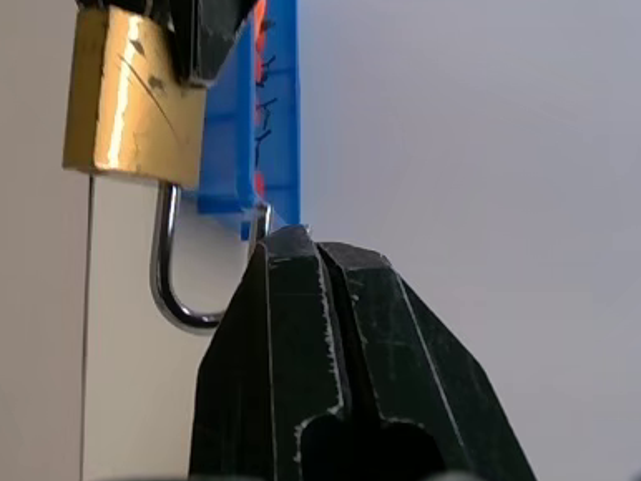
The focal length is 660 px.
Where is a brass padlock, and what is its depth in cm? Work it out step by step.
Position in the image: (135, 123)
Endpoints: (130, 175), (146, 18)
Apparent size = √((146 − 130)² + (175 − 18)²) = 158 px
True size ≈ 2.3 cm
Depth = focal length × true size / apparent size = 660 × 2.3 / 158 = 9.6 cm
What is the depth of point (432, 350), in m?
0.067
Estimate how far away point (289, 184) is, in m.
0.646
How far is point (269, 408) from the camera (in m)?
0.059
